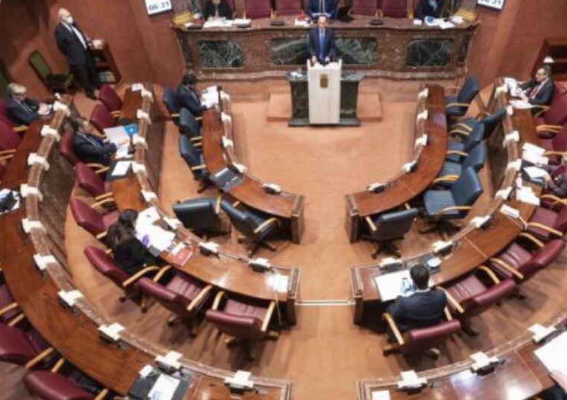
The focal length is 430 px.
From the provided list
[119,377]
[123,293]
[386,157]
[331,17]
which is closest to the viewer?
[119,377]

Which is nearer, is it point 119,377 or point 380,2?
point 119,377

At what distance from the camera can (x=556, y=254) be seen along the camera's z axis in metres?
4.26

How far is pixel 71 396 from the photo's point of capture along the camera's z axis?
367 cm

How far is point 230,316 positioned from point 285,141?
14.0 feet

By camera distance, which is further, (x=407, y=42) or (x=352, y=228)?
(x=407, y=42)

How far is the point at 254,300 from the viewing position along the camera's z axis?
15.3ft

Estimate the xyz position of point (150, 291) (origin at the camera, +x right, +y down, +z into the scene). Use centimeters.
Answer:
(-132, 93, 439)

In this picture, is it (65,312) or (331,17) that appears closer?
(65,312)

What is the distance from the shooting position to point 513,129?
619 centimetres

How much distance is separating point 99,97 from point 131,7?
7.39 ft

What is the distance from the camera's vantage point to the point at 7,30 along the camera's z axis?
815 centimetres

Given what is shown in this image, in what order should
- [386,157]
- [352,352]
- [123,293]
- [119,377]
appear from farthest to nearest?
[386,157] > [123,293] > [352,352] > [119,377]

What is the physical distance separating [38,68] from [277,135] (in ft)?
15.8

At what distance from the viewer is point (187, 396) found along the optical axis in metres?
3.71

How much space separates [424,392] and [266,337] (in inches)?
76.3

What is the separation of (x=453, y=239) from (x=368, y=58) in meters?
5.00

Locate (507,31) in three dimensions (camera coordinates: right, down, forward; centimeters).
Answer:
(422, -316, 795)

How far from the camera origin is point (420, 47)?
27.0ft

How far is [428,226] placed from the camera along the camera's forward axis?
19.4 feet

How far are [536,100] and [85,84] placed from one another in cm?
824

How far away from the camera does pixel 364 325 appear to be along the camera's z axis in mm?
4892

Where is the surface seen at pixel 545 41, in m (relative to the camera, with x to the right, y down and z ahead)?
(5.07, -3.07, 8.13)
